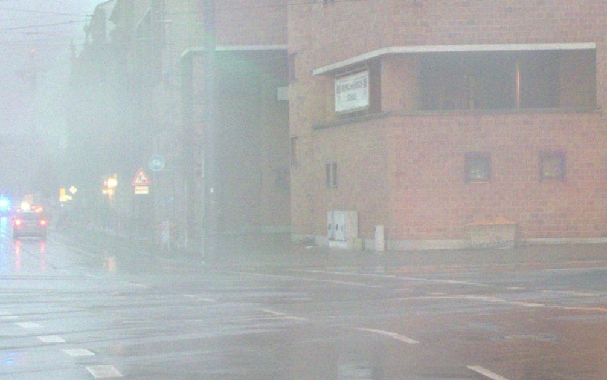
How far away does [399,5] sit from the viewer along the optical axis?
6808cm

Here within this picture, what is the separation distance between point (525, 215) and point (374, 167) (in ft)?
24.0

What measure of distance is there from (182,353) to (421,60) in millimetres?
17459

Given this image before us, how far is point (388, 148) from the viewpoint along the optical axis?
70.0m

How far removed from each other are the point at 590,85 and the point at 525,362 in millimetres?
9500

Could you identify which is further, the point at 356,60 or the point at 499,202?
the point at 356,60

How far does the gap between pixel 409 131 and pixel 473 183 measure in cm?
268

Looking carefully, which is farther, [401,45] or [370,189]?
[370,189]

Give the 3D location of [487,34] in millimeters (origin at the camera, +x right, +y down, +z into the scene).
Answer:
(5934, -4991, 66767)

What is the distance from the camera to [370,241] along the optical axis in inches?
2785

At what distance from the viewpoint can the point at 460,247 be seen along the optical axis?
66.6 meters

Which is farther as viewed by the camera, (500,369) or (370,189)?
(370,189)

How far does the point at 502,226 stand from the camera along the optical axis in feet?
214

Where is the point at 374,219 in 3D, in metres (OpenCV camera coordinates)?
(2.45, 1.00, 71.54)

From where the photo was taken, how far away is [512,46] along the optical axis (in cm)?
6671

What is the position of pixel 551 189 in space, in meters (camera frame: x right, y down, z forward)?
(8.01, -0.03, 66.54)

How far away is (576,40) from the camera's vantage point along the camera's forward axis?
66.4m

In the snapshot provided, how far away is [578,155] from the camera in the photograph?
66.6 metres

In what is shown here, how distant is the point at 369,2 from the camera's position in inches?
2839

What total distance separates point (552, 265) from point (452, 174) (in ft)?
14.4

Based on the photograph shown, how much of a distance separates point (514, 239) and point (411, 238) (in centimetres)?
361
